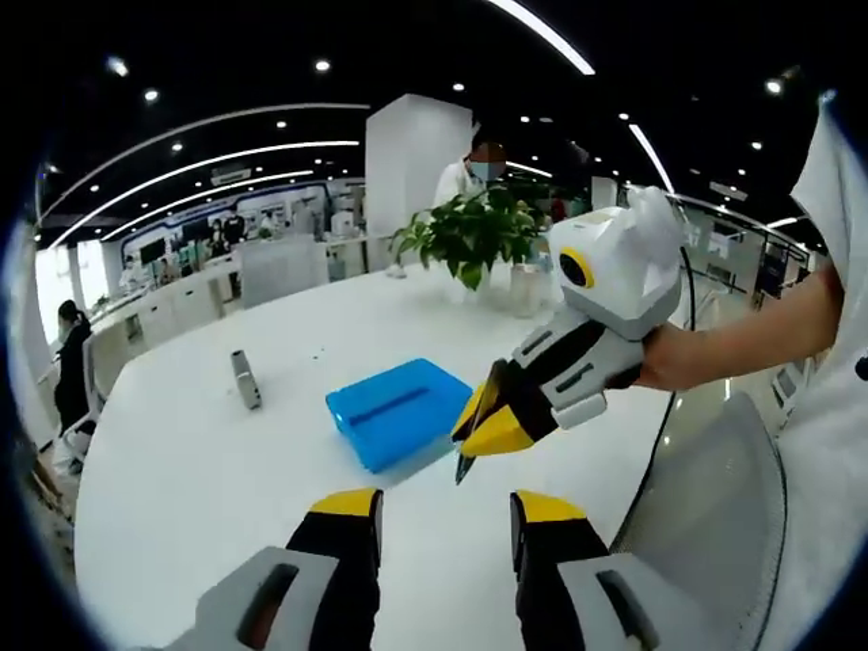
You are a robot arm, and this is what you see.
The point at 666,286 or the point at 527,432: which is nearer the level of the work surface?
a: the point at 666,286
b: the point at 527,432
b
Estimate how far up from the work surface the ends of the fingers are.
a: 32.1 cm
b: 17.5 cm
b
